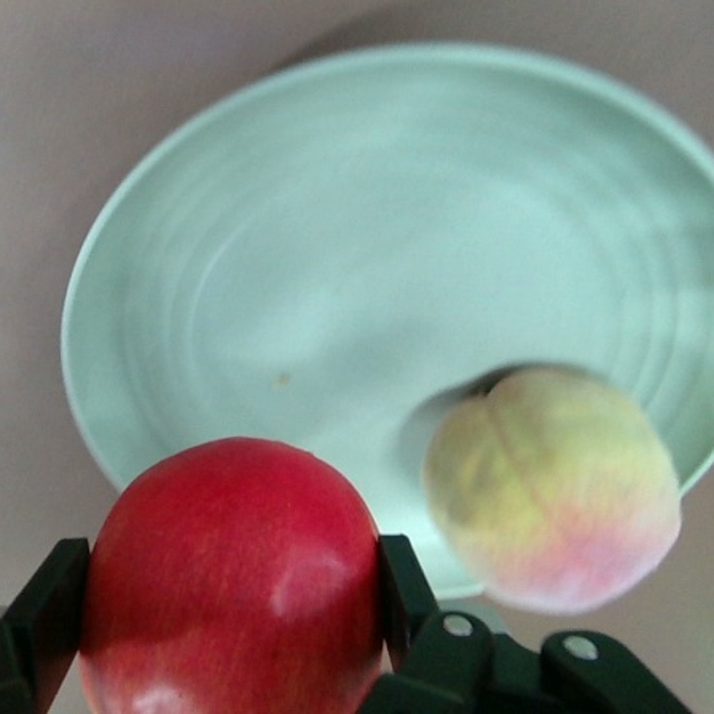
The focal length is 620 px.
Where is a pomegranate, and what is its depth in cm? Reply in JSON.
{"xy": [233, 587], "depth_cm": 12.1}
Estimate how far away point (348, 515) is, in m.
0.138
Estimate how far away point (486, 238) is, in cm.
19.7
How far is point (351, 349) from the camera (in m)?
0.227
